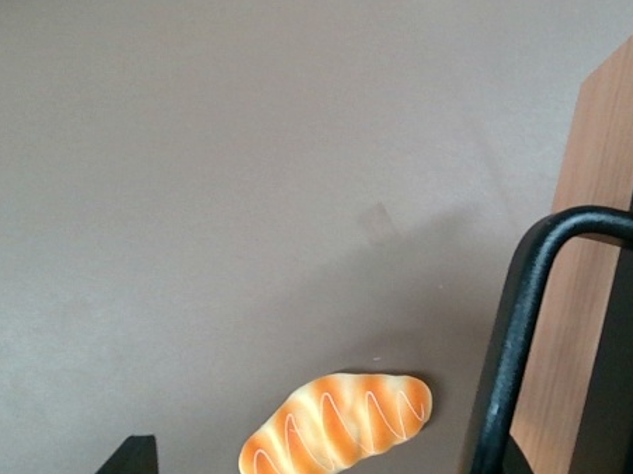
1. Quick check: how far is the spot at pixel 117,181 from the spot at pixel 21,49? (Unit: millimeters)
Just about 127 millimeters.
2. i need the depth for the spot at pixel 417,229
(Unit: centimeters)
The depth is 38.9 centimeters.
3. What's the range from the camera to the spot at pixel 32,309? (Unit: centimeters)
40.2 centimeters from the camera.
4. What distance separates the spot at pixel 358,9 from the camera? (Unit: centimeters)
About 40.9 centimeters from the camera.
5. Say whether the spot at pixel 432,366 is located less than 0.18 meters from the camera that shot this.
No
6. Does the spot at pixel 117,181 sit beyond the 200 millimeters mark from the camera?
Yes
